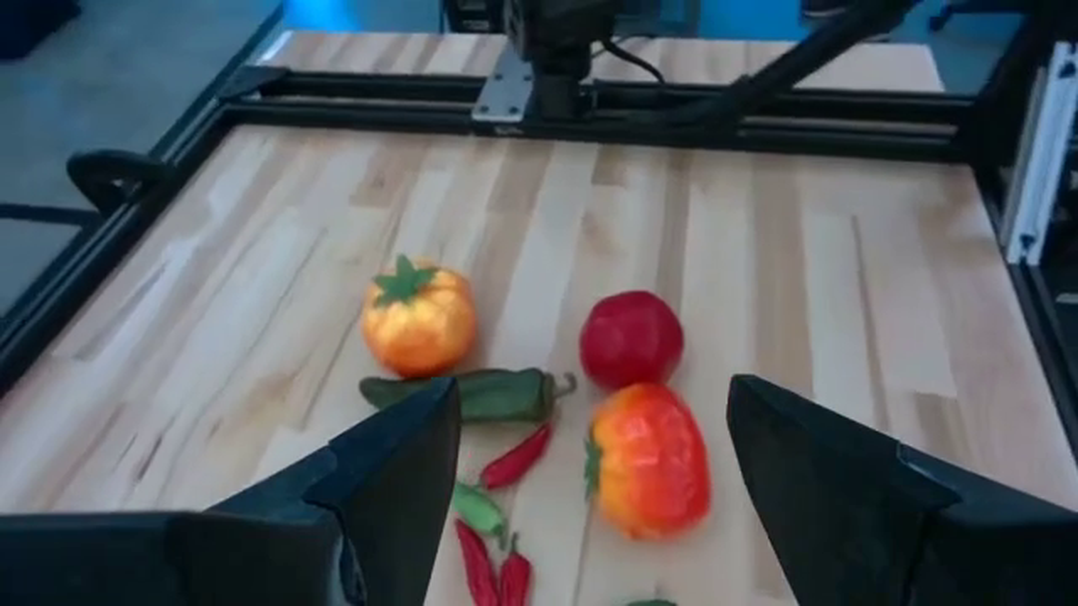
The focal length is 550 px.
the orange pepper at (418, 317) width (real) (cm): 7.6
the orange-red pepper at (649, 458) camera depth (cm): 26.9
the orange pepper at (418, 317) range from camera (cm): 34.5
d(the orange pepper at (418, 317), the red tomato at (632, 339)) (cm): 13.4
